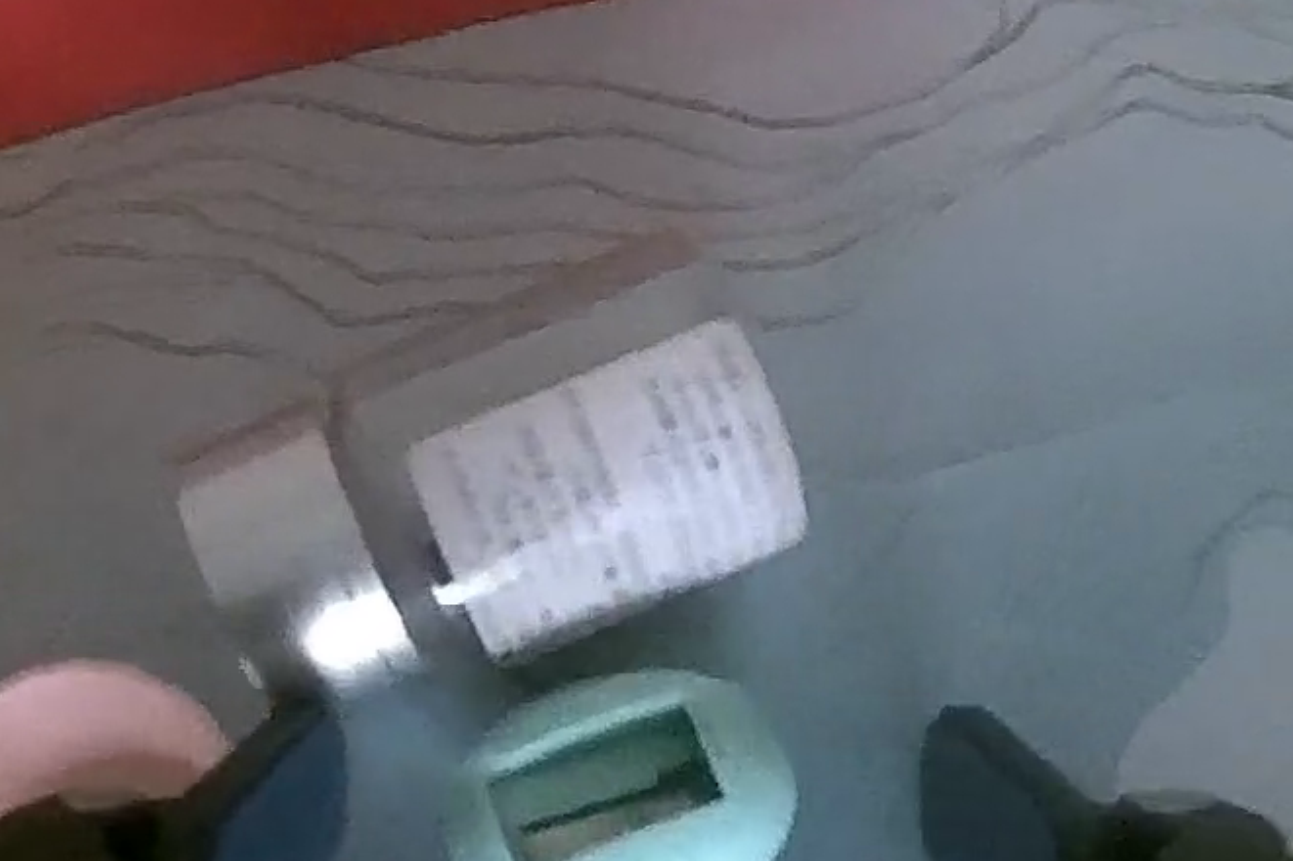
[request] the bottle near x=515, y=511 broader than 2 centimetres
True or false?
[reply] True
